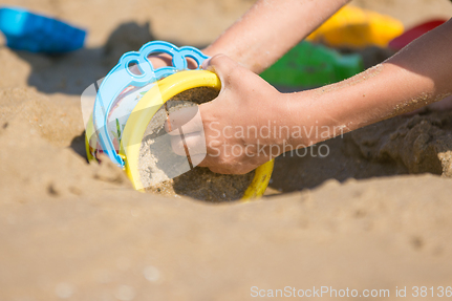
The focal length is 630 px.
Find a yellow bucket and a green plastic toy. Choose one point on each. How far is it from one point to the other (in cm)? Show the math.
Yellow bucket: pixel (148, 114), depth ≈ 49.9 cm
Green plastic toy: pixel (311, 67), depth ≈ 75.1 cm
Offset in the image plane ≈ 18.1 cm
Depth offset = 75.1 - 49.9 = 25.2 cm
Distance = sqrt(offset in the image plane^2 + depth offset^2) = sqrt(18.1^2 + 25.2^2) = 31.0 cm
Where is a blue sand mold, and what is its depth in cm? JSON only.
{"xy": [38, 31], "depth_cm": 73.6}
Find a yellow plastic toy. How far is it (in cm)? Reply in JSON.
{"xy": [357, 28], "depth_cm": 85.1}
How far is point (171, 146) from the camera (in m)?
0.532
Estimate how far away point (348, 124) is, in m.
0.506
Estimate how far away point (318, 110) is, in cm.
50.0
